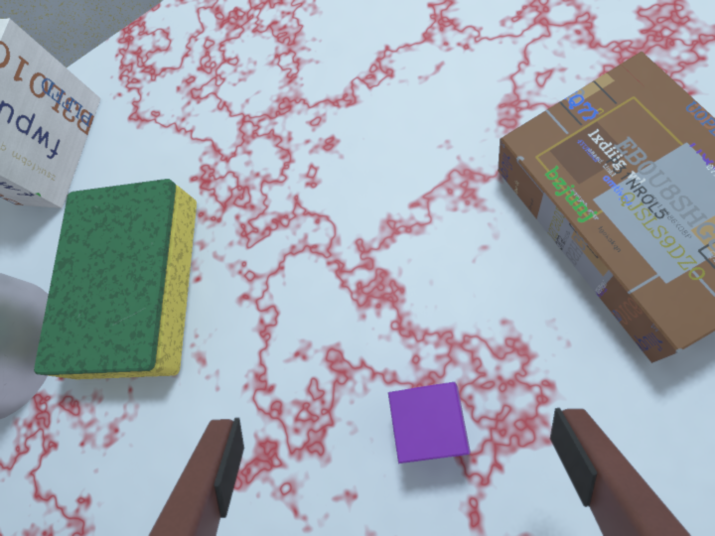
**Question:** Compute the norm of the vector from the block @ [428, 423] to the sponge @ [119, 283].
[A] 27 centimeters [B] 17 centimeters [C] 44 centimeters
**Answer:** [B] 17 centimeters

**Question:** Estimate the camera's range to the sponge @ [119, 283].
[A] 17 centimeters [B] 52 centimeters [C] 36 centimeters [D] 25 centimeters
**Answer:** [D] 25 centimeters

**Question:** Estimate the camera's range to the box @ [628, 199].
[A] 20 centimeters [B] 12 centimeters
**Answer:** [A] 20 centimeters

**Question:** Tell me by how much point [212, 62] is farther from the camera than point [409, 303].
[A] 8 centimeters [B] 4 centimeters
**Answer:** [A] 8 centimeters

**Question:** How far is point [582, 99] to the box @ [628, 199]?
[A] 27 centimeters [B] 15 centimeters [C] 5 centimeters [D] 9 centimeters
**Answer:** [C] 5 centimeters

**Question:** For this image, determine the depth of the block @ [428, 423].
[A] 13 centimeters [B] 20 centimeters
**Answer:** [B] 20 centimeters

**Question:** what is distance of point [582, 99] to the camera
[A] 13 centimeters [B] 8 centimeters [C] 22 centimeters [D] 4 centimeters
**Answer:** [C] 22 centimeters

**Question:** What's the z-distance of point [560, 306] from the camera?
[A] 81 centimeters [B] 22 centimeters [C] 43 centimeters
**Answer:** [B] 22 centimeters

